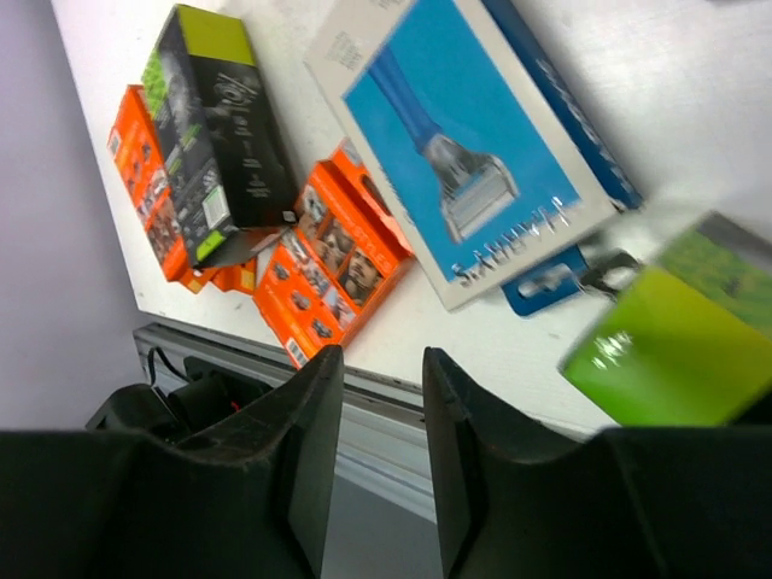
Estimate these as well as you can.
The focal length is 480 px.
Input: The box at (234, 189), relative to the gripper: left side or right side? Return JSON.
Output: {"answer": "left"}
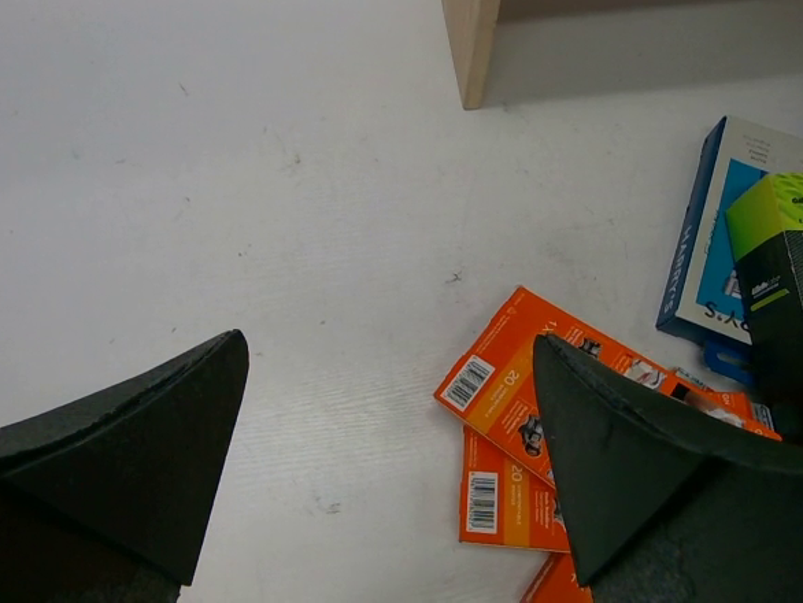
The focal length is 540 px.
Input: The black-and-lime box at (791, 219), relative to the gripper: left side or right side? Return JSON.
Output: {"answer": "right"}
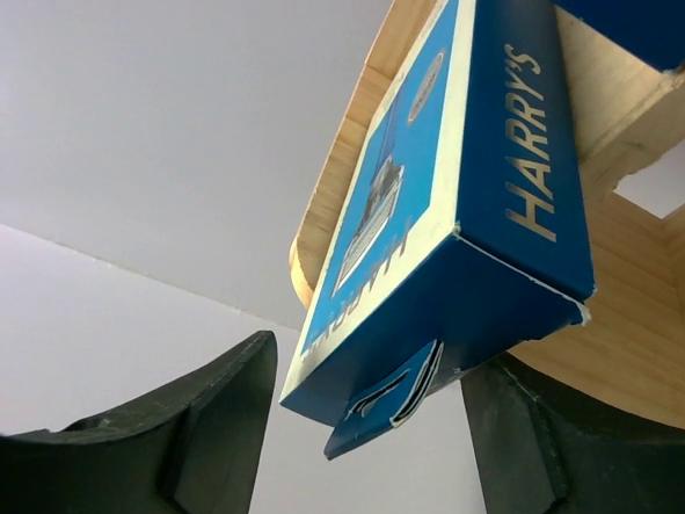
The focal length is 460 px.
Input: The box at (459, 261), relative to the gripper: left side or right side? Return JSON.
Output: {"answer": "right"}
